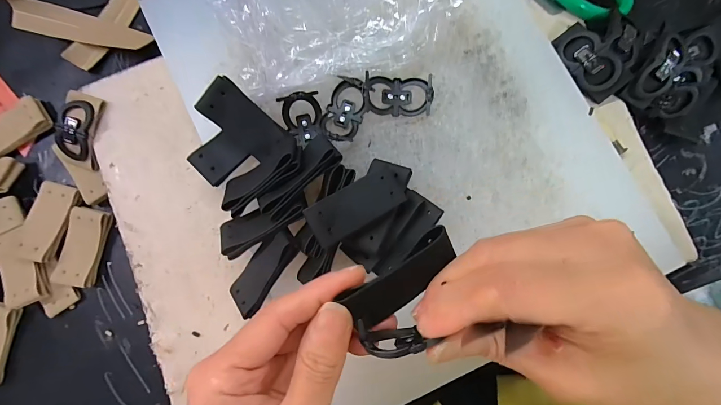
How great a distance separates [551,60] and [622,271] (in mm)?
188

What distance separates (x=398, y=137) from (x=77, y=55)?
0.973 ft

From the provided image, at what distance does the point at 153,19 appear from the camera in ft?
0.83

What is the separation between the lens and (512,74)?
0.24m

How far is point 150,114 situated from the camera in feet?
0.89

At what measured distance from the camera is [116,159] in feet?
0.88

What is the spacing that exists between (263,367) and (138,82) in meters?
0.26

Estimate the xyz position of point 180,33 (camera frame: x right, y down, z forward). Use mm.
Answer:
(-135, -126, 251)

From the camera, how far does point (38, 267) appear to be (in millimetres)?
273

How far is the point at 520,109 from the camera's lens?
23.7cm

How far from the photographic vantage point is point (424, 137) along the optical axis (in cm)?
23.7

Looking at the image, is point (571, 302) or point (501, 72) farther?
point (501, 72)

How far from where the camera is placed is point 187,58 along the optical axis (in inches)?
9.91

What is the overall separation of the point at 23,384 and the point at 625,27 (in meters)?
0.55

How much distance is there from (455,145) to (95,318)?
0.32m

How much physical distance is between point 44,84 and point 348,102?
0.941 ft

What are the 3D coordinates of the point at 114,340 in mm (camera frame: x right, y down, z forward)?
(-202, 114, 276)

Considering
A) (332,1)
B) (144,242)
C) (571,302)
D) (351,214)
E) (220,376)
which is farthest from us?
(144,242)

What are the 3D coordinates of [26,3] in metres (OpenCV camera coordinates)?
(-0.306, -0.183, 0.307)

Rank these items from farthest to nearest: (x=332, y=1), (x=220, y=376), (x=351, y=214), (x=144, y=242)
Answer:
(x=144, y=242) → (x=332, y=1) → (x=351, y=214) → (x=220, y=376)

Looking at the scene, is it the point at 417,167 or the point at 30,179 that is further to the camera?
the point at 30,179

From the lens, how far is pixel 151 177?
265 millimetres

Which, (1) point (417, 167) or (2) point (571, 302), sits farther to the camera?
(1) point (417, 167)
